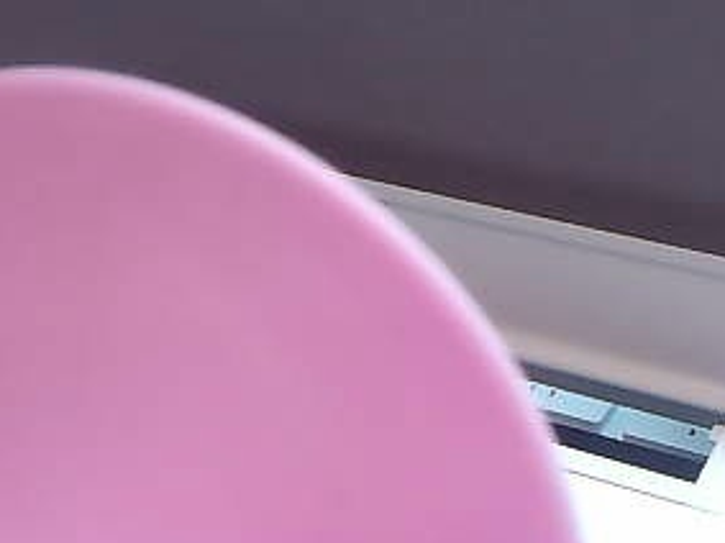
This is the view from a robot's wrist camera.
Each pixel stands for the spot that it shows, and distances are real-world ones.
Q1. Any idea how far the spot at (698, 65) is from the spot at (557, 70)? Reply in plain English.
A1. A straight line from the spot at (698, 65) to the spot at (557, 70) would be 2.6 in long.

Q2. Find the depth of the spot at (557, 70). Reply in plain English.
A2. From the lens, the spot at (557, 70) is about 21.1 in away.

Q3. please estimate depth for the spot at (669, 185)
Reply in plain English.
A3. The spot at (669, 185) lies at roughly 20.8 in from the camera.

Q4. How far is the spot at (698, 65) from me, looking through this camera? Reply in plain English.
A4. The distance from the camera to the spot at (698, 65) is 19.7 in.

